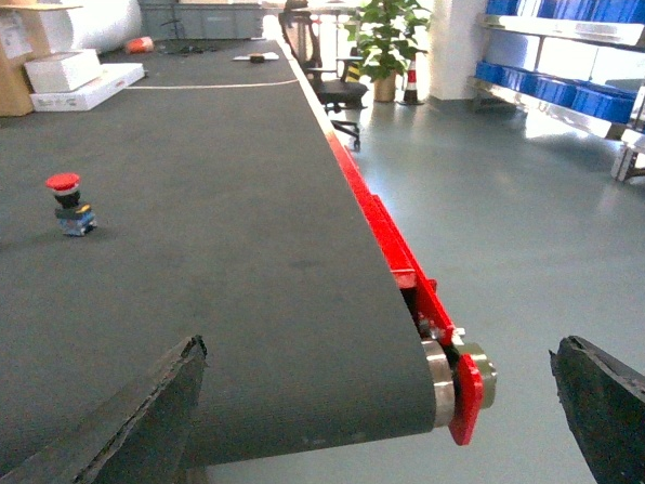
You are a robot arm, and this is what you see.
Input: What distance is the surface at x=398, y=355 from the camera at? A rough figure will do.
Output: The depth is 0.41 m.
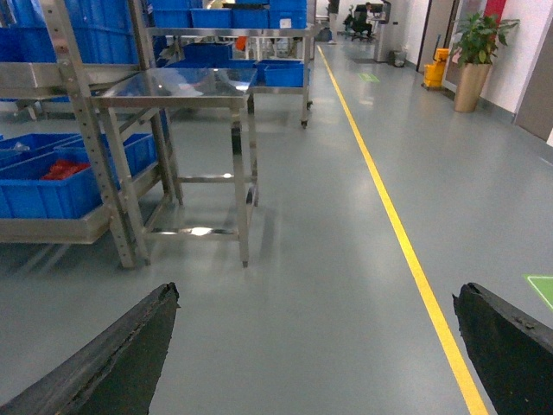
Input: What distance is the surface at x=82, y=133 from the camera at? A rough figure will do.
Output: The depth is 1.25 m.
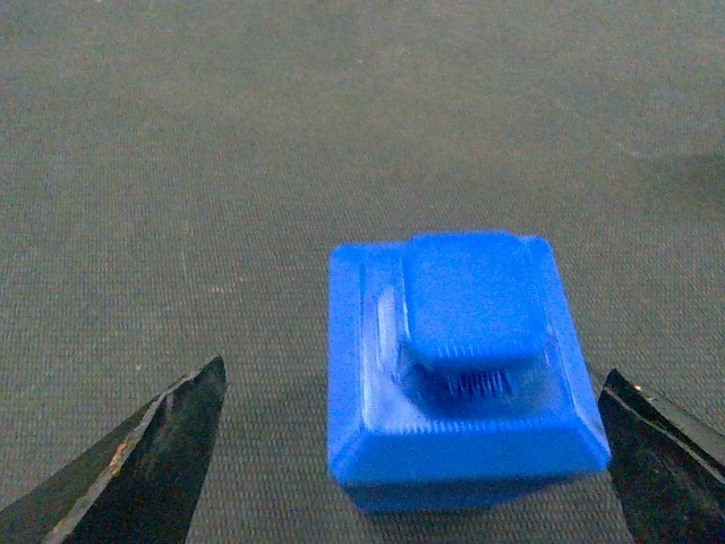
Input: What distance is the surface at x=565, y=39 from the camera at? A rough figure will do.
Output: The depth is 0.27 m.
